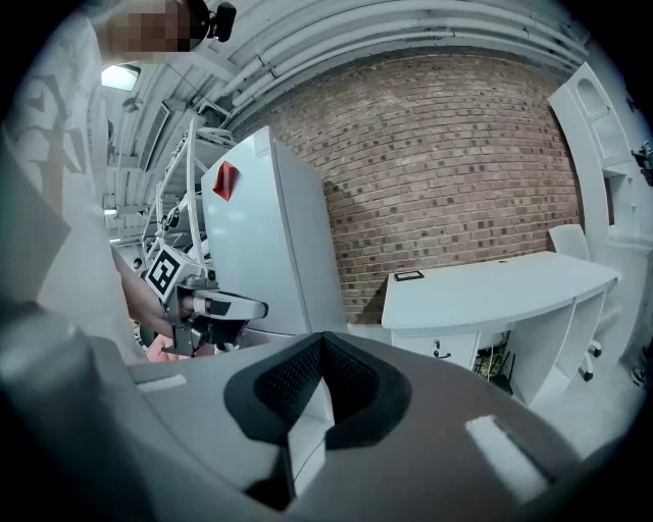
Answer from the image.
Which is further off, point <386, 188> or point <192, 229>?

point <386, 188>

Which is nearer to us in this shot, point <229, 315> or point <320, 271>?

point <229, 315>

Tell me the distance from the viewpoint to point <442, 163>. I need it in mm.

648

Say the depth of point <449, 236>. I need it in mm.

720

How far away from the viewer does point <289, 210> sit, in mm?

498

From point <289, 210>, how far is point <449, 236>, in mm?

854

